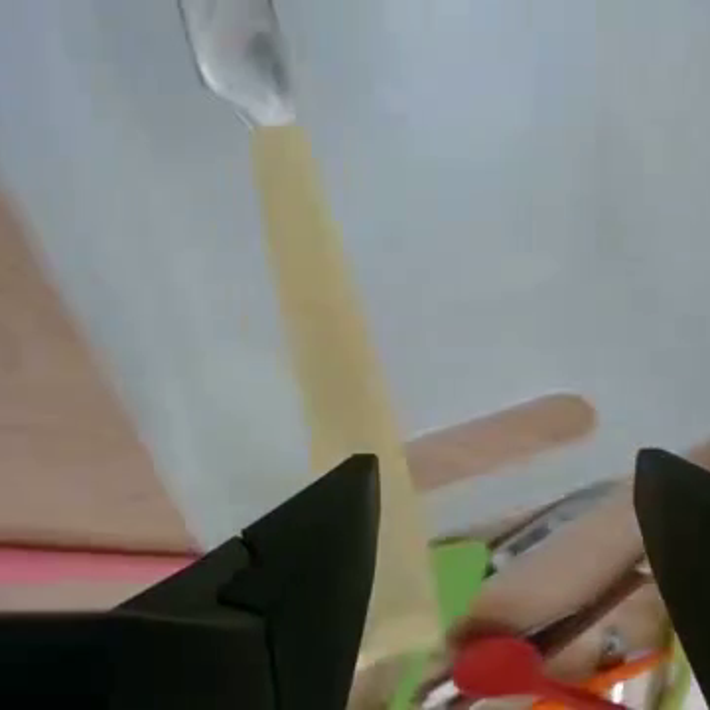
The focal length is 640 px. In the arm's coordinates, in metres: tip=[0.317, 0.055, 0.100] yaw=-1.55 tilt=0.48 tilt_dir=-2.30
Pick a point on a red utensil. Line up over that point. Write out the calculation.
Red utensil: at (497, 669)
Where the gripper would land: (354, 226)
Gap right in the picture ≈ 0.048 m
Gap up in the picture ≈ -0.253 m
Picture right, in the arm's axes = (cos(yaw), sin(yaw)) = (cos(-1.55), sin(-1.55)) = (0.021, -1.000)
Picture up, in the arm's axes = (-sin(yaw), cos(yaw)) = (1.000, 0.021)
Move = gap right · picture right + gap up · picture up = 0.048 · (0.021, -1.000) + (-0.253) · (1.000, 0.021) = (-0.252, -0.053) m
Goal = tip + move = (0.317, 0.055) + (-0.252, -0.053) = (0.065, 0.002) m
Length of the move = √((-0.252)² + (-0.053)²) = 0.258 m
Lined up to begin with (within 0.02 m)? 0.258 ≥ 0.02, so no
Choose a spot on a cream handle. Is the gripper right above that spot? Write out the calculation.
Cream handle: at (352, 425)
Where the gripper would land: (354, 226)
Gap right in the picture ≈ -0.009 m
Gap up in the picture ≈ -0.073 m
Picture right, in the arm's axes = (cos(yaw), sin(yaw)) = (cos(-1.55), sin(-1.55)) = (0.021, -1.000)
Picture up, in the arm's axes = (-sin(yaw), cos(yaw)) = (1.000, 0.021)
Move = gap right · picture right + gap up · picture up = -0.009 · (0.021, -1.000) + (-0.073) · (1.000, 0.021) = (-0.073, 0.007) m
Goal = tip + move = (0.317, 0.055) + (-0.073, 0.007) = (0.244, 0.062) m
Length of the move = √((-0.073)² + 0.007²) = 0.073 m
Lined up (within 0.02 m)? 0.073 ≥ 0.02, so no
